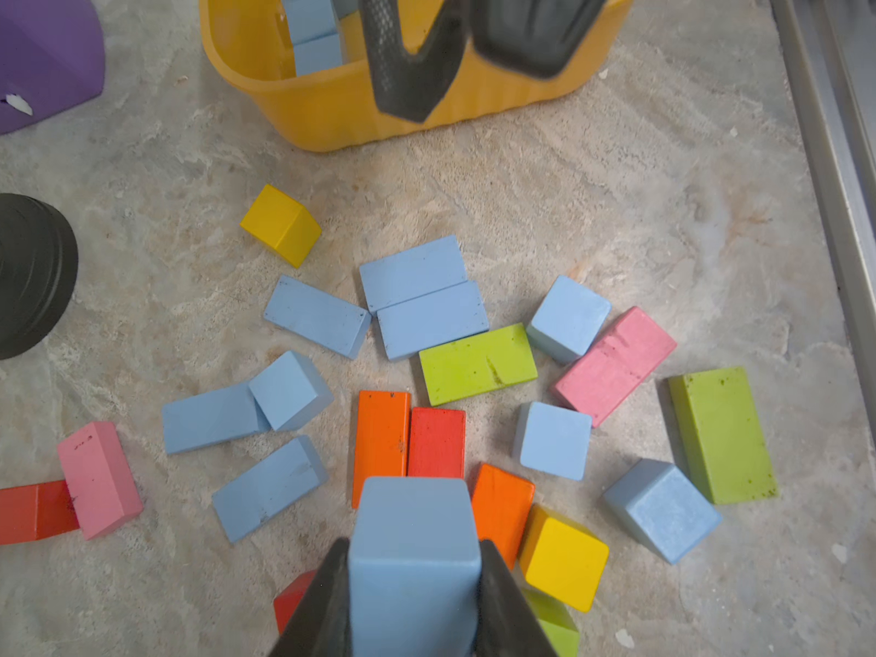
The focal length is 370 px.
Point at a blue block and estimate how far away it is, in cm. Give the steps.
Pixel: (413, 562)
Edges: (347, 566), (480, 566)
Apparent span = 480 - 347 = 133 px
Physical span: about 2.8 cm
Depth = focal length * physical span / apparent span = 370 * 2.8 / 133 = 7.8 cm
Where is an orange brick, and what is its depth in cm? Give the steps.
Pixel: (384, 409)
Edges: (355, 448), (407, 452)
Apparent span = sqrt((407 - 355)^2 + (452 - 448)^2) = 52 px
Physical span: about 2.8 cm
Depth = focal length * physical span / apparent span = 370 * 2.8 / 52 = 19.9 cm
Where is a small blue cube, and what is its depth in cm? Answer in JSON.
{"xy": [552, 439], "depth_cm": 17.2}
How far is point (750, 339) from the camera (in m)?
0.195
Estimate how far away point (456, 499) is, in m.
0.094
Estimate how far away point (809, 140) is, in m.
0.208
